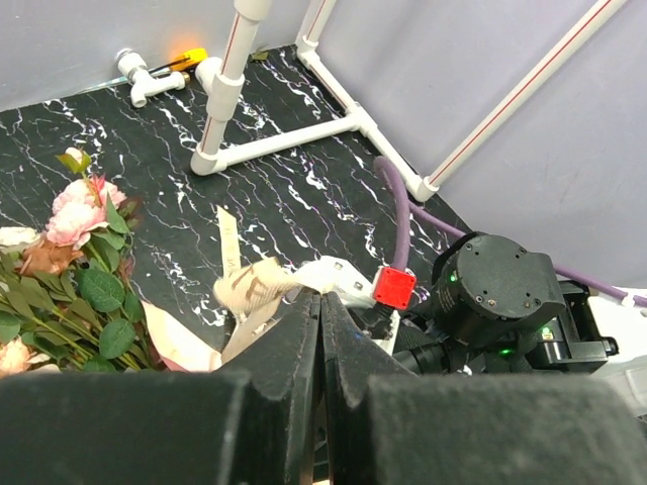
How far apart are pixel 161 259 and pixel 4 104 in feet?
0.931

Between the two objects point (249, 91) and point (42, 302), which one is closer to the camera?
point (42, 302)

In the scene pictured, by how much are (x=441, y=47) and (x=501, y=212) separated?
31.4cm

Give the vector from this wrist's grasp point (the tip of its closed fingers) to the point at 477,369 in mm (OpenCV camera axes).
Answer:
(110, 70, 155)

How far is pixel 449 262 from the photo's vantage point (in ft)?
0.875

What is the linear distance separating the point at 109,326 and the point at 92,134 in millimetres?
306

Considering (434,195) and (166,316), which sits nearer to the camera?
(166,316)

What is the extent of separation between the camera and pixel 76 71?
606 mm

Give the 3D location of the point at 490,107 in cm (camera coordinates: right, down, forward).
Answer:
(27.9, -22.5, 72.6)

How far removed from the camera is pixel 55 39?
21.55 inches

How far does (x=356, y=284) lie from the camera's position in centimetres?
23.2

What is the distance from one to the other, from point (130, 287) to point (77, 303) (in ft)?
0.344

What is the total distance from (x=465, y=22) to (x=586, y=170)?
0.303m

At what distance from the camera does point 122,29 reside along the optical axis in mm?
614

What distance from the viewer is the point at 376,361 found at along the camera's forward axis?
86 millimetres

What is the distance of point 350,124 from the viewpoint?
2.752 feet

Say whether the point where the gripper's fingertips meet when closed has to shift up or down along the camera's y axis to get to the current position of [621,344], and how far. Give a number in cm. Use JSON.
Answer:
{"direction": "down", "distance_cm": 5.3}

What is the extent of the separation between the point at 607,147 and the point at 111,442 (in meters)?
0.774

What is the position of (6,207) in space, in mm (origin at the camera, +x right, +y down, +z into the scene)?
(-365, -40, 500)

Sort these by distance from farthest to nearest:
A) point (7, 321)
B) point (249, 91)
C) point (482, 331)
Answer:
1. point (249, 91)
2. point (7, 321)
3. point (482, 331)

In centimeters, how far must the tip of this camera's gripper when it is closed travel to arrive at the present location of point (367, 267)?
55.6

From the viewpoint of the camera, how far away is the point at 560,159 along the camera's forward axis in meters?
0.700

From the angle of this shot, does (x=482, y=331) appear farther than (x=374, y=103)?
No

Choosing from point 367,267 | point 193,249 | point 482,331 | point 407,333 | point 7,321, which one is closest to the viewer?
point 482,331

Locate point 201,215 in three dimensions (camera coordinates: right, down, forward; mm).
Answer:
(-170, -37, 611)

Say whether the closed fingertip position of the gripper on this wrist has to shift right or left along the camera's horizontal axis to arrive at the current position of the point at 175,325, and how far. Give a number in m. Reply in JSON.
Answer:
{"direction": "left", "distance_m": 0.155}

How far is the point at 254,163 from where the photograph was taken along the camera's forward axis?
2.310 feet
